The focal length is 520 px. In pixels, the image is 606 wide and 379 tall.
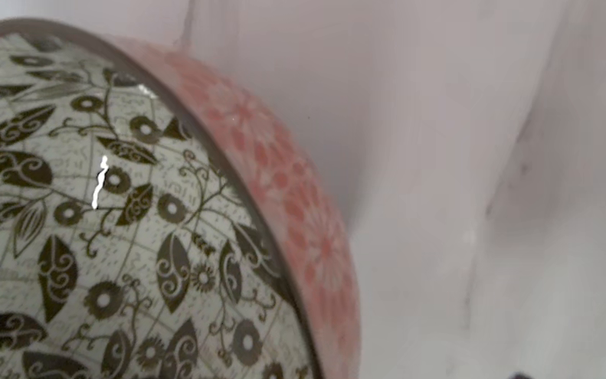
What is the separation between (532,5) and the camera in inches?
3.82

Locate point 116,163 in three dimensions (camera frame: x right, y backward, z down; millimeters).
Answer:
(-53, -151, -8)

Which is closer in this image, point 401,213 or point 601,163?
point 601,163

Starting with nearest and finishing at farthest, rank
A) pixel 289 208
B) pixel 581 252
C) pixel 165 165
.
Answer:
pixel 289 208
pixel 581 252
pixel 165 165

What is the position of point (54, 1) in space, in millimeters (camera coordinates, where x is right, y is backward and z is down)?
(-84, -173, -61)

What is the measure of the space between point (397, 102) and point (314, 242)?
47mm

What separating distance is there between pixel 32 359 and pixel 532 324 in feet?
0.43

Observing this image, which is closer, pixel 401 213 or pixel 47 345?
pixel 401 213

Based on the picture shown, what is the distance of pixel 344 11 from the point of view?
0.12 m

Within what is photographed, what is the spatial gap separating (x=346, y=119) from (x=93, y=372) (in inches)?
3.93

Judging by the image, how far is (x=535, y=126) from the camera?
0.10 meters

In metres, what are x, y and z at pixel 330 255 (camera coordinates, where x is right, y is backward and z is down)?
(0.005, -0.091, 0.010)

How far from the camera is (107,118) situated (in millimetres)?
140

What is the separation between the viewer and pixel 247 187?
7.5cm

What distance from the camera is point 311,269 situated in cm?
8.2

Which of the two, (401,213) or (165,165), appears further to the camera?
(165,165)

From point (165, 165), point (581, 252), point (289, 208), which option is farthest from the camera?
point (165, 165)

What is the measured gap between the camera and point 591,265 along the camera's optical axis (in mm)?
109

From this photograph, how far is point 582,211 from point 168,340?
11.9 centimetres

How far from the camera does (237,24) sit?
13.5cm

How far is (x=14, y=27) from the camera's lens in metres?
0.09

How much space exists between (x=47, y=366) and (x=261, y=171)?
108 mm

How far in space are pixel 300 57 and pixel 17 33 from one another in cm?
6.2
